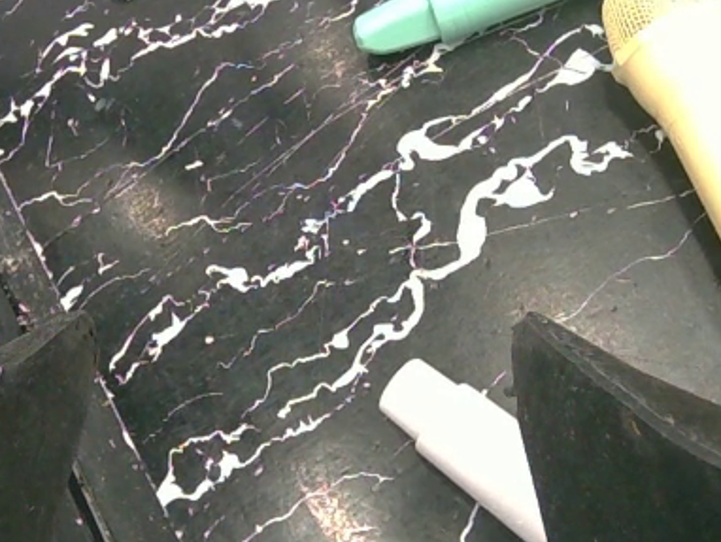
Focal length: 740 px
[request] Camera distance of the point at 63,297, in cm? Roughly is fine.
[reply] Its depth is about 35 centimetres.
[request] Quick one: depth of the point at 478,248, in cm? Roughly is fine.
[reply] 31 centimetres from the camera.
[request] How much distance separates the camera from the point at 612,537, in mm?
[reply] It's 104 millimetres away.
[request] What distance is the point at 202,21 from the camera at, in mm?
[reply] It's 375 millimetres away.
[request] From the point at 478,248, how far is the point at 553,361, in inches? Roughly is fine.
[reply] It comes to 7 inches.
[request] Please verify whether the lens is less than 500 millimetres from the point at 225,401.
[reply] yes
